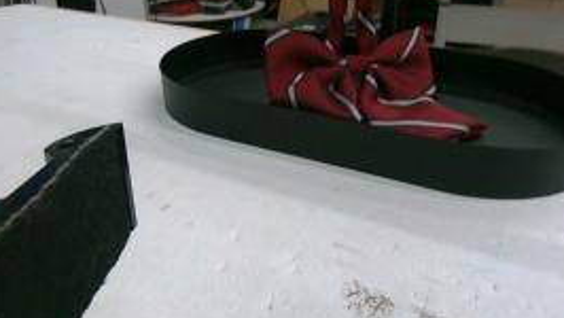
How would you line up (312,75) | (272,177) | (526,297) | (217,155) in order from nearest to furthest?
(526,297)
(272,177)
(217,155)
(312,75)

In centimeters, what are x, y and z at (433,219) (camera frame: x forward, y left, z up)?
(21.8, -7.2, -2.8)

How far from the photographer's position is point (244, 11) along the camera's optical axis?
3.085m

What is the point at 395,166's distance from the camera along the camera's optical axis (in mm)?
242

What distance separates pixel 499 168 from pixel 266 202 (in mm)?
115

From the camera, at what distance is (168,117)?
12.48 inches

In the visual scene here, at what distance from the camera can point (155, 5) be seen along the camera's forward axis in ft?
9.614

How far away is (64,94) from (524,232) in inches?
12.78

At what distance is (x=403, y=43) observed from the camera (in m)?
0.330

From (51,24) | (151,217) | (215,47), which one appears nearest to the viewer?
(151,217)

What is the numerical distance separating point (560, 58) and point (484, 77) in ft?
3.279

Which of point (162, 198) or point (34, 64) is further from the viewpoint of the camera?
point (34, 64)

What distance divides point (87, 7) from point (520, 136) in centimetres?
141.3

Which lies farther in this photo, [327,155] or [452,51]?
[452,51]

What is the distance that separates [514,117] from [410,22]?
8.244ft

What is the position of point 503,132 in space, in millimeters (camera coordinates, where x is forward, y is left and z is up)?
(296, -146, 17)

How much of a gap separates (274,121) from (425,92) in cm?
12.9

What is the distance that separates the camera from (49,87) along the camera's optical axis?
368mm

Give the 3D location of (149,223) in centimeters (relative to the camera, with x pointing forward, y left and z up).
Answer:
(21.8, 6.1, -2.9)

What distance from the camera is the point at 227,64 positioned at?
407mm

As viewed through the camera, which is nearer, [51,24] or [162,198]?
[162,198]

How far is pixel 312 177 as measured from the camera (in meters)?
0.252

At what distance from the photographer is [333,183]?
246 mm
